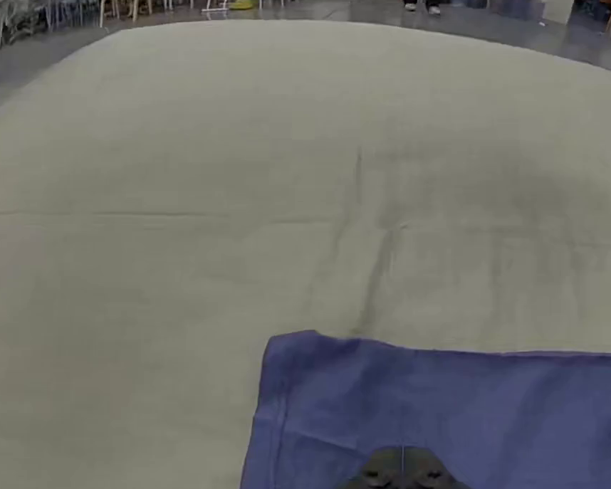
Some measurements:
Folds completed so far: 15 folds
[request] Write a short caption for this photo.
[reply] A gripper hovers over a folded blue cloth on a pale, creased surface.
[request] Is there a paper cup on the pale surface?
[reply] No, there is no paper cup on it.
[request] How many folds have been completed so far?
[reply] 15 folds
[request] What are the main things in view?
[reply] fabric, covered surface, gripper, furniture legs, a person's feet
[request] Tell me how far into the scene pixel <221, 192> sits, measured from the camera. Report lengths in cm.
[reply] Measured from the camera, pixel <221, 192> is 38.1 cm away.
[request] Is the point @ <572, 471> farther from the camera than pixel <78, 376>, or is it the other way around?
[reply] In this photo, of the point @ <572, 471> and pixel <78, 376>, the more distant one is pixel <78, 376>.
